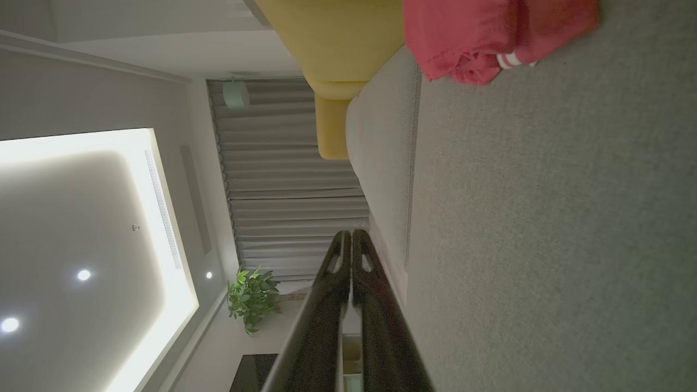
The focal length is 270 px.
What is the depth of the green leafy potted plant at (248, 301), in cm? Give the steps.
Physical size ≈ 59.6 cm
Endpoints: (227, 303), (274, 299)
Size in the image = sqrt((274 - 227)^2 + (303 - 299)^2) = 47 px
Distance from the camera = focal length * physical size / size in the image = 270 * 59.6 / 47 = 342.4 cm
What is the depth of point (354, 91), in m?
1.718
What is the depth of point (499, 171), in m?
0.179
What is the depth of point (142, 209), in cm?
269.8
